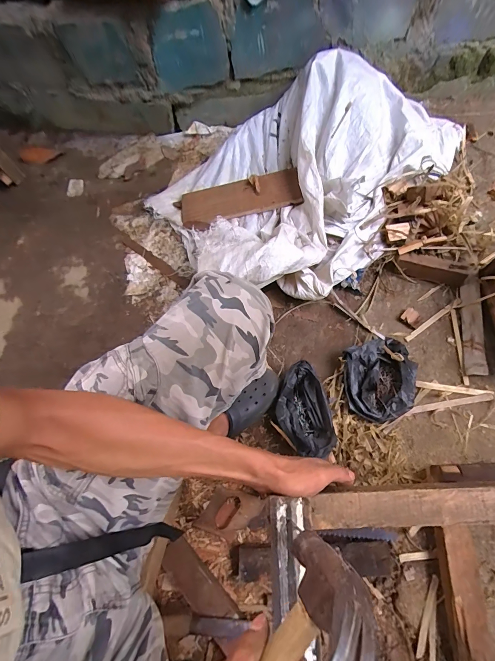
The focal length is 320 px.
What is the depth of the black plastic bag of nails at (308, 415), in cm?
75.3
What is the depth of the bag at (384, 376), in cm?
77.6
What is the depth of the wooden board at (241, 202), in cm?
100.3
